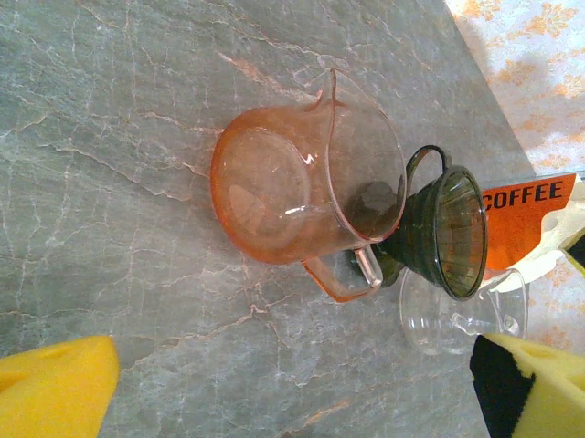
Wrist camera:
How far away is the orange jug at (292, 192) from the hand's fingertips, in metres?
Looks like 0.142 metres.

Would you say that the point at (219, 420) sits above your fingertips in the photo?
No.

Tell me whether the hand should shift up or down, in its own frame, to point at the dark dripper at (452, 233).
You'd move down.

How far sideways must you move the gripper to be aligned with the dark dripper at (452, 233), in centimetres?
14.2 centimetres right, approximately.

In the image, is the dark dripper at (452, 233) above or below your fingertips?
The dark dripper at (452, 233) appears above the fingertips in the image.

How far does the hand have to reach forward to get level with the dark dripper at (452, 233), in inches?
The dark dripper at (452, 233): 8.5 inches.

